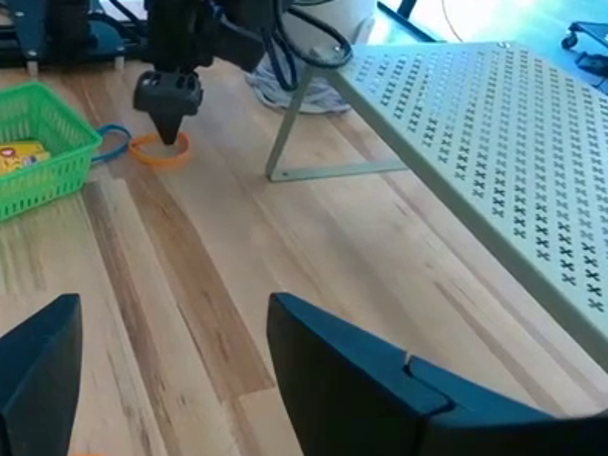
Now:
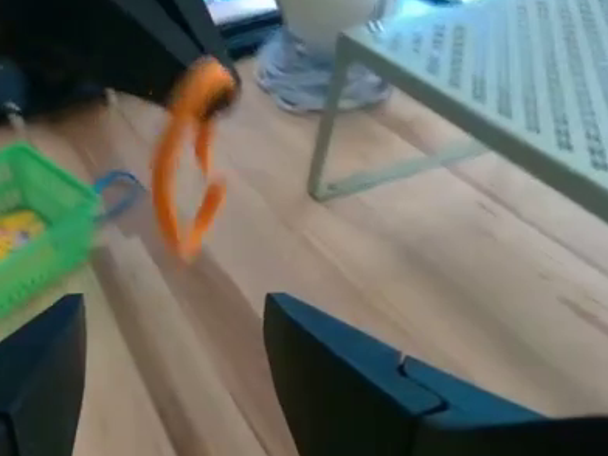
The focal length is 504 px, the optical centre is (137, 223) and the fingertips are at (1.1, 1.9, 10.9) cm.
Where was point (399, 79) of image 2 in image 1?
[352, 100]
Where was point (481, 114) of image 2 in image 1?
[407, 140]
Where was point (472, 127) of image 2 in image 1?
[399, 150]
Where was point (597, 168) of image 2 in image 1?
[476, 195]
